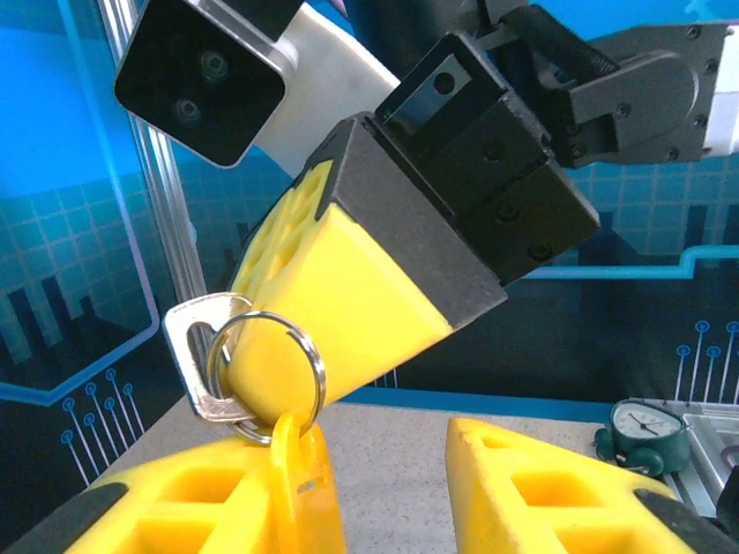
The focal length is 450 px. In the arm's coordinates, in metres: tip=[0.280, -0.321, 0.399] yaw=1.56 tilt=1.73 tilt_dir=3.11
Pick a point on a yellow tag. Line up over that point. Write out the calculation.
Yellow tag: at (304, 496)
Spot straight below the gripper: (375, 441)
Gap right in the picture: about -0.012 m
Gap up in the picture: about -0.018 m
Picture right, in the arm's axes = (cos(yaw), sin(yaw)) = (cos(1.56), sin(1.56)) = (0.011, 1.000)
Picture up, in the arm's axes = (-sin(yaw), cos(yaw)) = (-1.000, 0.011)
Move = gap right * picture right + gap up * picture up = -0.012 * (0.011, 1.000) + (-0.018) * (-1.000, 0.011) = (0.018, -0.012) m
New position = tip + move = (0.280, -0.321) + (0.018, -0.012) = (0.298, -0.333) m
Length of the move = sqrt(0.018^2 + (-0.012)^2) = 0.022 m
Lined up before the move (within 0.02 m)? 0.022 >= 0.02, so no
